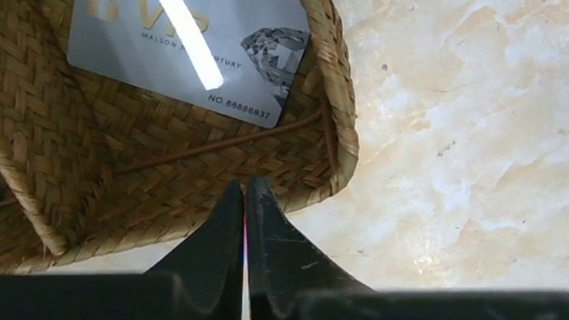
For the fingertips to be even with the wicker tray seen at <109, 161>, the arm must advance 0.047 m.
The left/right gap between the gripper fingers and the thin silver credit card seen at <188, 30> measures 0.022 m to the left.
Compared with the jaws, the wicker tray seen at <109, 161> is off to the left.
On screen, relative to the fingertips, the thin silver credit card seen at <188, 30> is higher.
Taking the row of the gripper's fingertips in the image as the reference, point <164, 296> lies below it.
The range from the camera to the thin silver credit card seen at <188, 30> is 0.191 m.
